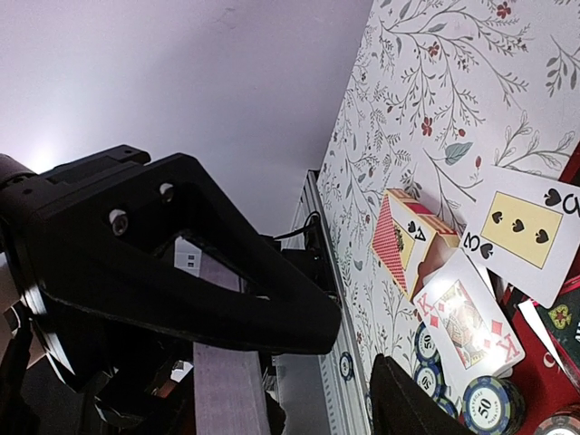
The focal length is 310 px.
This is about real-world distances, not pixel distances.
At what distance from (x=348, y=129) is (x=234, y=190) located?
31.4cm

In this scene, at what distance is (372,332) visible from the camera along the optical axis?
32.3 centimetres

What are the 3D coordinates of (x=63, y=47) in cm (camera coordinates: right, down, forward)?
(-40.0, -29.5, 38.4)

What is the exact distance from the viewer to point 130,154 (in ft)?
0.340

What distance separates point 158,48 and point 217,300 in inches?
20.25

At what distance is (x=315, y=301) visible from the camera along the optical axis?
0.262 ft

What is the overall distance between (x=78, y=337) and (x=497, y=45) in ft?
0.925

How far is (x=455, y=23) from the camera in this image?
0.204 metres

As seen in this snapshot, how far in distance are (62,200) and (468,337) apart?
8.84 inches

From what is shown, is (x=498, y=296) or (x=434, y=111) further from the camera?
(x=434, y=111)

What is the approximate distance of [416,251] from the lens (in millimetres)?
224

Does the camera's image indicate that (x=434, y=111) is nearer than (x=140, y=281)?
No

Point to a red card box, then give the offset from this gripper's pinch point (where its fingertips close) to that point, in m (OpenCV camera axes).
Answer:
(403, 240), offset (0.091, -0.032, 0.149)

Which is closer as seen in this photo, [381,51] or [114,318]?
[114,318]

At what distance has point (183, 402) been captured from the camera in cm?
6.5

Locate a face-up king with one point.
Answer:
(467, 319)

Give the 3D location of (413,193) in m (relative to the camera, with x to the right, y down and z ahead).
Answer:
(0.114, -0.021, 0.273)

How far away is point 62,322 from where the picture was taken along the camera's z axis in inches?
2.85

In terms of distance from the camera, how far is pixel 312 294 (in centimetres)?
8.2
